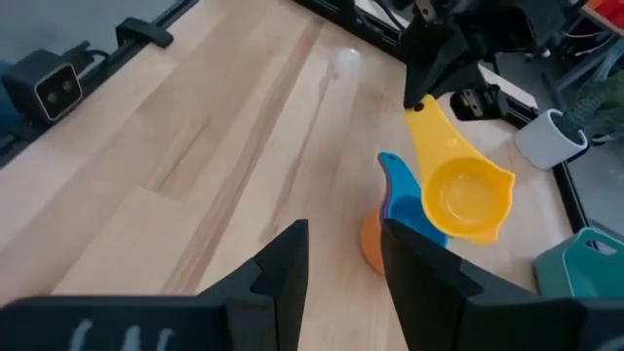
| fingertip-to-yellow cup lateral offset | 11 cm right |
| the yellow cup forward distance from tips along the gripper's axis | 13 cm |
